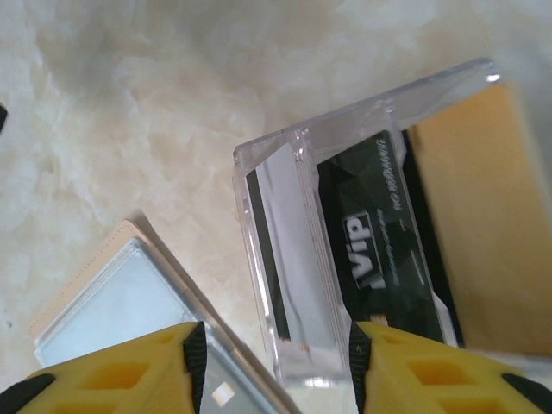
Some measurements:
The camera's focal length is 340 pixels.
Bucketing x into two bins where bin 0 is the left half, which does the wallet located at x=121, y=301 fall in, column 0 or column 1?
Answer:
column 0
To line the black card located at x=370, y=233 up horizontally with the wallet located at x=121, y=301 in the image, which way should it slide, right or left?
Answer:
left
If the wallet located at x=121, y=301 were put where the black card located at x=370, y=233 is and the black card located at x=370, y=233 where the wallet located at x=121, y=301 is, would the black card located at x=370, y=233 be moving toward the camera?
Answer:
no
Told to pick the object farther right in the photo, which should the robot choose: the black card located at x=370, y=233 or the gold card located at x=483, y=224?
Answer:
the gold card
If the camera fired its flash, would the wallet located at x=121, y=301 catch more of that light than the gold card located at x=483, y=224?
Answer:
no
